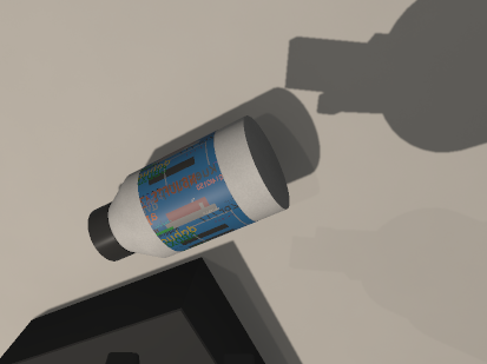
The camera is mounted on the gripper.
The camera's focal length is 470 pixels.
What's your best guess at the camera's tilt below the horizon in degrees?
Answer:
66
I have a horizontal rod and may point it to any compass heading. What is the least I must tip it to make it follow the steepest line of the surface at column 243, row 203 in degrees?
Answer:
15
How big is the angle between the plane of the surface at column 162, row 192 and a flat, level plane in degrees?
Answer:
34
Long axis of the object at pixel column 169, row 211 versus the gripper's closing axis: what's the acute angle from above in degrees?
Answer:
30
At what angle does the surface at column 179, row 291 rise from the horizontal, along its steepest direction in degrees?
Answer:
90
